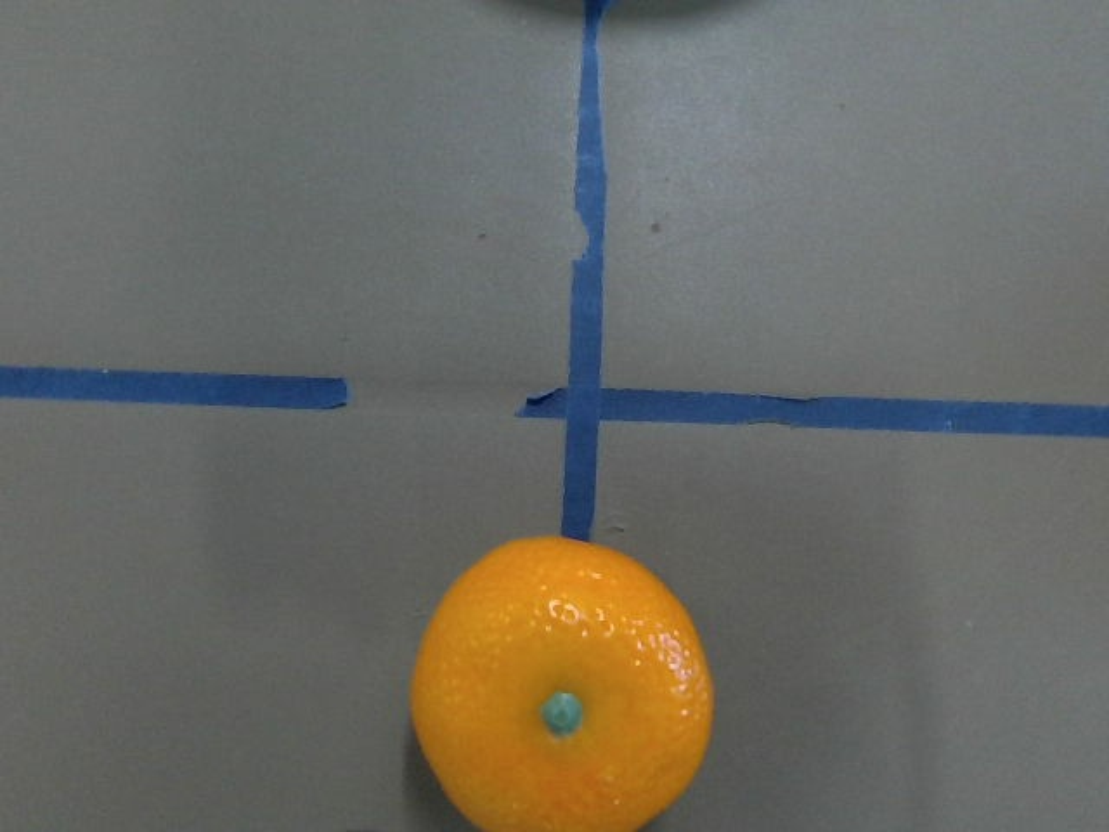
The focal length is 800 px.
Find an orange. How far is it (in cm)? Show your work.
Location: (564, 683)
Opposite edges: (413, 684), (711, 684)
Size in the image = 711 − 413 = 298 px
Physical size ≈ 7.2 cm
Depth = focal length × physical size ÷ size in the image = 800 × 7.2 ÷ 298 = 19.3 cm
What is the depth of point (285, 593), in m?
0.237
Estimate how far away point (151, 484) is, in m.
0.242
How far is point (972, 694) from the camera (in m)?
0.234
